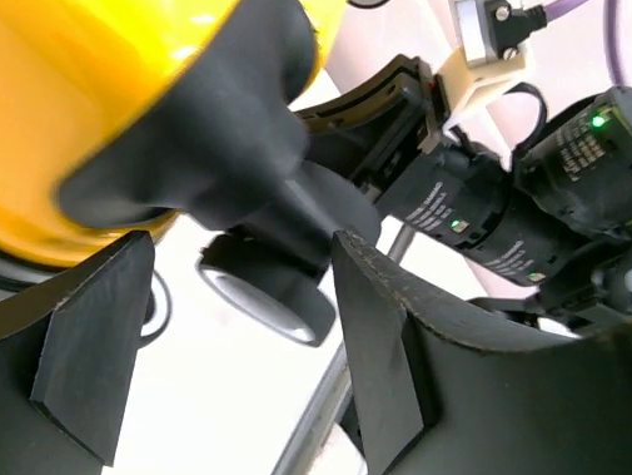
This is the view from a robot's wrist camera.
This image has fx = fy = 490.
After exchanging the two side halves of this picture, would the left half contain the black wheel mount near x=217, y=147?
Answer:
no
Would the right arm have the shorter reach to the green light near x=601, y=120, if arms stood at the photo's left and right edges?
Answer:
yes
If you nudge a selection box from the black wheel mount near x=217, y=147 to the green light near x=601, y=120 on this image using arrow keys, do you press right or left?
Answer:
right
